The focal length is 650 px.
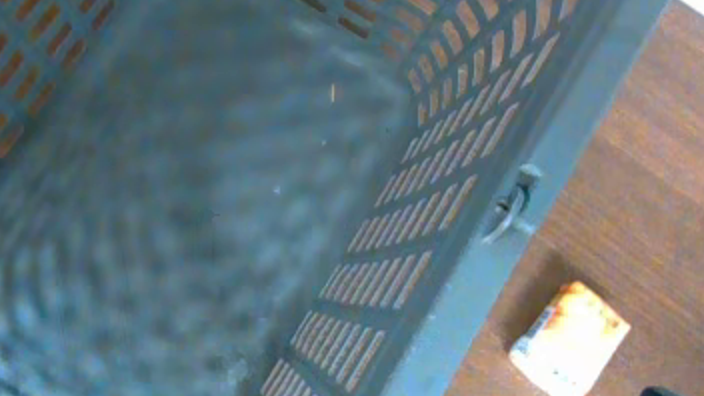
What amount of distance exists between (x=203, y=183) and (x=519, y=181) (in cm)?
29.9

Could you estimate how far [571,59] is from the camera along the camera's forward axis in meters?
0.23

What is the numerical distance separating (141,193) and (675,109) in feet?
1.43

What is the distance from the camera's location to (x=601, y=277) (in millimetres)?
519

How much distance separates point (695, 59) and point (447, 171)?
37.3 centimetres

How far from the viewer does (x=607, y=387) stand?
1.649 ft

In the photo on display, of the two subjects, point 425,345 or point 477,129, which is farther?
point 477,129

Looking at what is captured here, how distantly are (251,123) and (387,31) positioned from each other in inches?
4.68

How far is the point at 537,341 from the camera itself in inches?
19.03

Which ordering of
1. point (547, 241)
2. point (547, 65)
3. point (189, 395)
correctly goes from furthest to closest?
1. point (547, 241)
2. point (189, 395)
3. point (547, 65)

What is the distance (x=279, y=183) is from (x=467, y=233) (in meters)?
0.27

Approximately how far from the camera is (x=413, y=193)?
1.141 ft

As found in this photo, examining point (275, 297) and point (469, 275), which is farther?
point (275, 297)

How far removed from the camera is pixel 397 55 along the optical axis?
0.48 meters

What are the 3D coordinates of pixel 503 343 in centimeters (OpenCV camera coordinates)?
(11.4, 11.0, 49.9)

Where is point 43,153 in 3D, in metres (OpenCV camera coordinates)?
(-0.223, -0.032, 0.456)

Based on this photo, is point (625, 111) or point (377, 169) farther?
point (625, 111)

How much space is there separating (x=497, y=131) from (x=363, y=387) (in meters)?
0.11

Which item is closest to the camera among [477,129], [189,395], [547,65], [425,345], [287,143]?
[425,345]

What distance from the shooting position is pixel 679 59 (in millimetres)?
563

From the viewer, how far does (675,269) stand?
528 mm

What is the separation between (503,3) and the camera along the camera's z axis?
339 mm

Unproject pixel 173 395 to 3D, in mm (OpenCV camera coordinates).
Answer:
(-124, 136, 440)
